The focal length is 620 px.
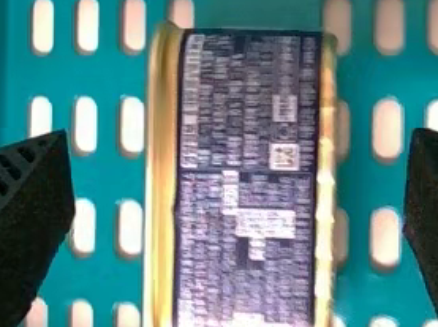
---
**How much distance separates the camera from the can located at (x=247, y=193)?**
approximately 164 millimetres

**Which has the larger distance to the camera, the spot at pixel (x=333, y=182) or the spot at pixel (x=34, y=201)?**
the spot at pixel (x=333, y=182)

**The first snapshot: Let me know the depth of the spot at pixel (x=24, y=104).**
approximately 236 millimetres

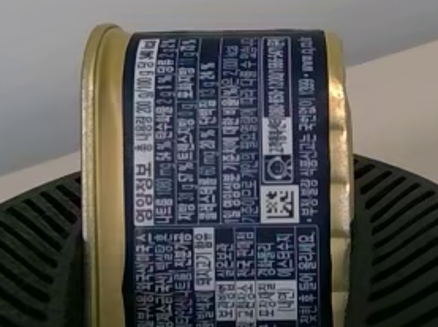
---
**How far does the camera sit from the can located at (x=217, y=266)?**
approximately 102 millimetres

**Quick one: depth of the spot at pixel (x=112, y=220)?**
approximately 104 millimetres

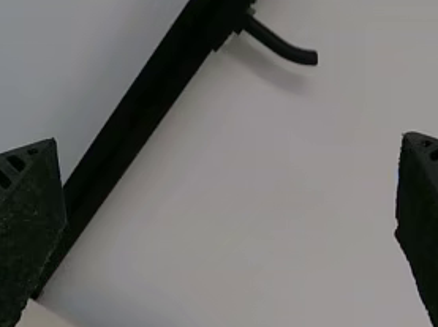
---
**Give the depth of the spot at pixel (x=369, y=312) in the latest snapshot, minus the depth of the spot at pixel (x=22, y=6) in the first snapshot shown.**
412 millimetres

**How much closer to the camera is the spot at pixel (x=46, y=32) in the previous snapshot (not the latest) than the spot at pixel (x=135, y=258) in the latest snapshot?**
265 millimetres

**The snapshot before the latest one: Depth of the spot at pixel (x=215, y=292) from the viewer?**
approximately 102 millimetres

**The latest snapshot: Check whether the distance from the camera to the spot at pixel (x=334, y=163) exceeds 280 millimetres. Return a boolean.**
true

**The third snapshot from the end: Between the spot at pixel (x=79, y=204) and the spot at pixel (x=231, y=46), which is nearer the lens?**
the spot at pixel (x=231, y=46)

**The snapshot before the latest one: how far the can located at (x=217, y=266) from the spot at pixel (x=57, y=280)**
approximately 25 millimetres

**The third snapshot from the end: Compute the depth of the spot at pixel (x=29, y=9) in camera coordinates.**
approximately 234 millimetres

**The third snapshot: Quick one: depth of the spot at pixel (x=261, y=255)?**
approximately 640 millimetres

